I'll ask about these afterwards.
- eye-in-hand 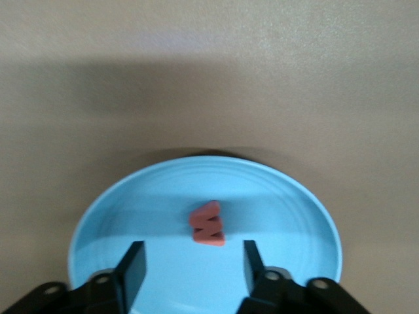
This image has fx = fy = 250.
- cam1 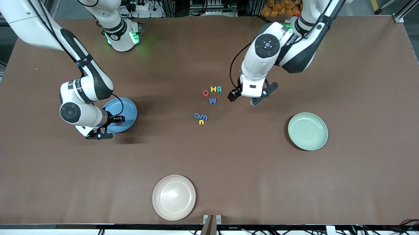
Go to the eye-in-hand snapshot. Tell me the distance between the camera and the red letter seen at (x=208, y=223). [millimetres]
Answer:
184 millimetres.
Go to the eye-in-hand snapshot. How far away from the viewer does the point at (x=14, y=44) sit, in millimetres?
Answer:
151 millimetres.
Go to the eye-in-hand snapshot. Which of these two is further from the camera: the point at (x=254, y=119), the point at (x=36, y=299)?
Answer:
The point at (x=254, y=119).
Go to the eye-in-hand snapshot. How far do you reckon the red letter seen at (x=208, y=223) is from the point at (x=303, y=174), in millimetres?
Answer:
78 millimetres.
